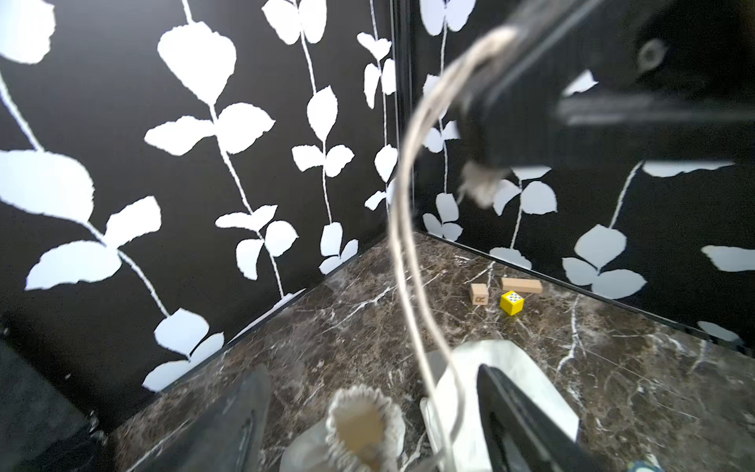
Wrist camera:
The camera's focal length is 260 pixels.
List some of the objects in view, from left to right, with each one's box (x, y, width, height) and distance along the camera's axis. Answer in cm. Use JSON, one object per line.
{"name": "white cloth", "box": [420, 340, 159, 132], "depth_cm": 27.6}
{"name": "wooden letter cube", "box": [470, 284, 18, 21], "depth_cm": 54.9}
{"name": "yellow dice", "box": [500, 291, 24, 24], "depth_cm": 51.6}
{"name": "rectangular wooden block", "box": [501, 277, 42, 16], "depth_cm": 56.7}

